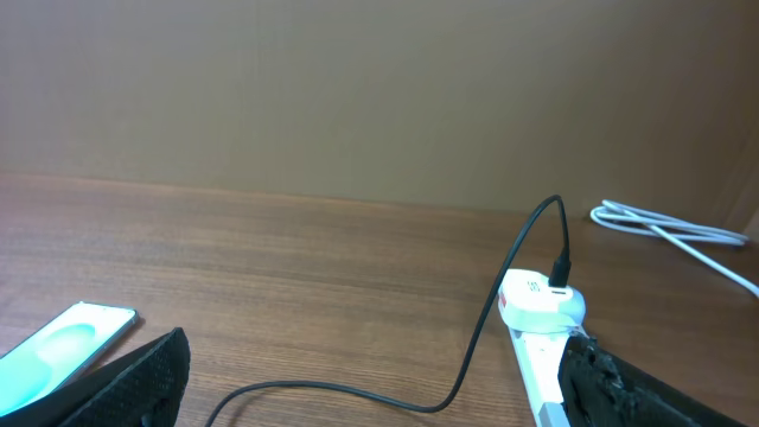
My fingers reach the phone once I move 26.3cm left, 16.3cm down and 15.2cm forward.
